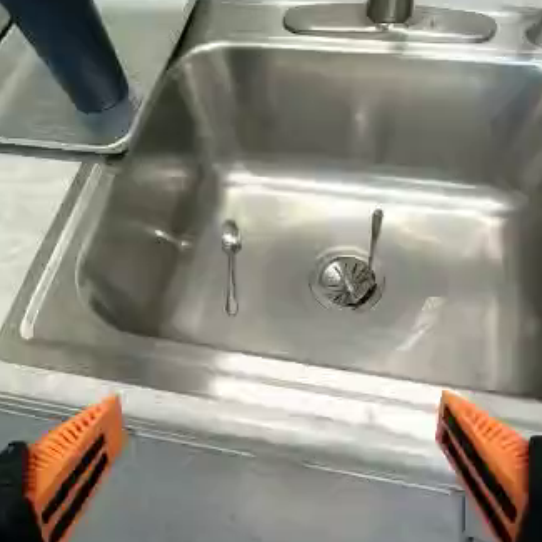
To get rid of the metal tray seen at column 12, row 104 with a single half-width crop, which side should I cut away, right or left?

Left

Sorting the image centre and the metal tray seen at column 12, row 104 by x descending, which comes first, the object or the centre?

The centre

